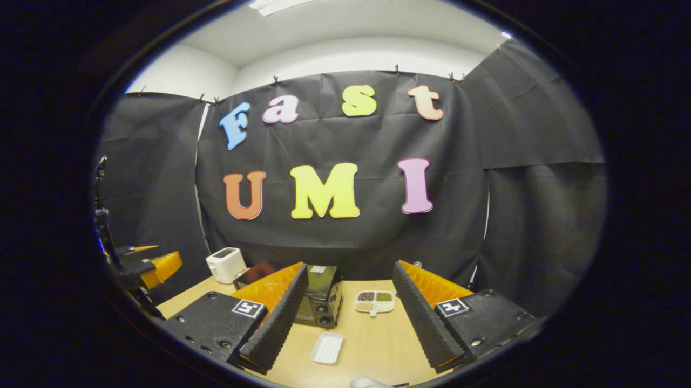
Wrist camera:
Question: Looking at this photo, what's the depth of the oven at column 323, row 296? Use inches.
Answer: 16.1 inches

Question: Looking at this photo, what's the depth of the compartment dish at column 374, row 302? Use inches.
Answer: 22.3 inches

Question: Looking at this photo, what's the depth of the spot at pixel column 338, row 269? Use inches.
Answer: 24.3 inches

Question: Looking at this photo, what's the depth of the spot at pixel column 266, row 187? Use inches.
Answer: 35.0 inches

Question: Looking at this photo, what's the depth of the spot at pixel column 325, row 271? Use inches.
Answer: 22.4 inches

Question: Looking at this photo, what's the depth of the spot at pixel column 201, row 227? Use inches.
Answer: 35.2 inches

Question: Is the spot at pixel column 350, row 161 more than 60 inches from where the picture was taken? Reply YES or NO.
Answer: NO

